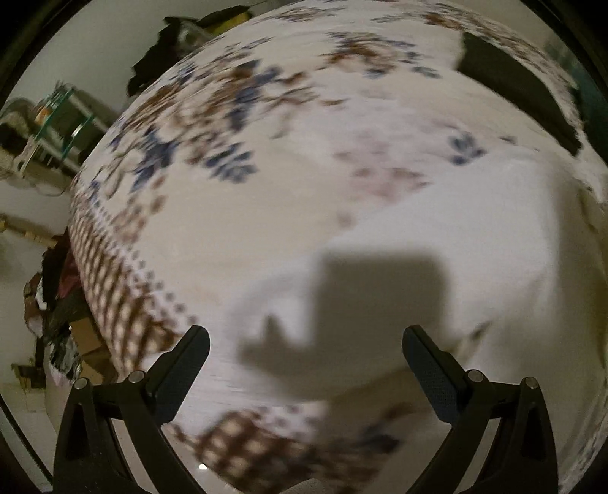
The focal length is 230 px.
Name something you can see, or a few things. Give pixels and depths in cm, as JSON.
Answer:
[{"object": "white knit garment", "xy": [448, 243], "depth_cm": 18.1}, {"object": "patterned bedspread", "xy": [213, 212], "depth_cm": 23.2}]

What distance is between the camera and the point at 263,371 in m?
0.181

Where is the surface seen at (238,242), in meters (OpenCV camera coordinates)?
(-0.064, -0.017, 0.215)

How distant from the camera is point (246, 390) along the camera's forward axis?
0.180 m

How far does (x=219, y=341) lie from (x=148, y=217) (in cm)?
19.2

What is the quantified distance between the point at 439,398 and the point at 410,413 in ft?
0.389

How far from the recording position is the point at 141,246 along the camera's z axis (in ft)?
0.785

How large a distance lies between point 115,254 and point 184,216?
5.26 inches

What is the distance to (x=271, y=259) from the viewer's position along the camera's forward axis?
20.1 centimetres

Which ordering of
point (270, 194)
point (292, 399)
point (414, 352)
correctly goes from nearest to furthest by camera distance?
point (414, 352) → point (292, 399) → point (270, 194)

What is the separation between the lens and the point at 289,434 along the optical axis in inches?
6.47

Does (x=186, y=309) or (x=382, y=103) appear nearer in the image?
(x=186, y=309)

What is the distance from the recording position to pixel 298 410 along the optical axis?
17.0cm

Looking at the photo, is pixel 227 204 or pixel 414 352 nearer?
pixel 414 352

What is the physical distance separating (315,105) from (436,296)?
0.263 metres

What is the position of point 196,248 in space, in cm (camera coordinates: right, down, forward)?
(-11.4, -1.2, 22.3)

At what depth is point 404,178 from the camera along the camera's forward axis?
0.670 ft

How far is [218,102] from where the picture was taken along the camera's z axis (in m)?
0.288
